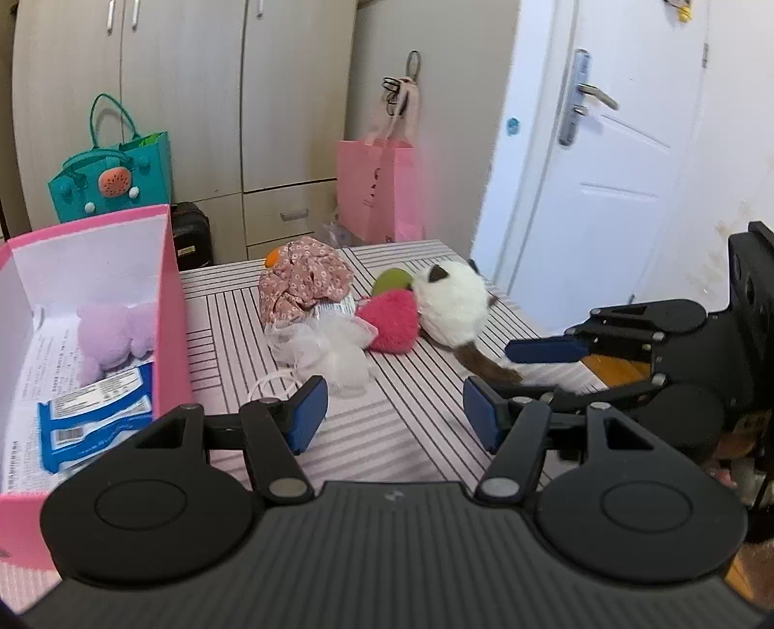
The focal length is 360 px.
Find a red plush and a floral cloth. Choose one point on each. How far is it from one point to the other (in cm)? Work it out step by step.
Red plush: pixel (390, 322), depth ≈ 31.9 cm
Floral cloth: pixel (305, 286), depth ≈ 33.4 cm
Gap across the image ≈ 8.6 cm
Depth gap = 33.4 − 31.9 = 1.5 cm
Straight-line distance = √(gap across the image² + depth gap²) = √(8.6² + 1.5²) = 8.7 cm
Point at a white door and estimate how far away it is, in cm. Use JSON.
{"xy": [605, 160], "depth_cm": 74.5}
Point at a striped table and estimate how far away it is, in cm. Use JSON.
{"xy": [387, 426], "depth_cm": 26.7}
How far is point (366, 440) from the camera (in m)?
0.25
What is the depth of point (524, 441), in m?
0.08
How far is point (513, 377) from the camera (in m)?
0.31
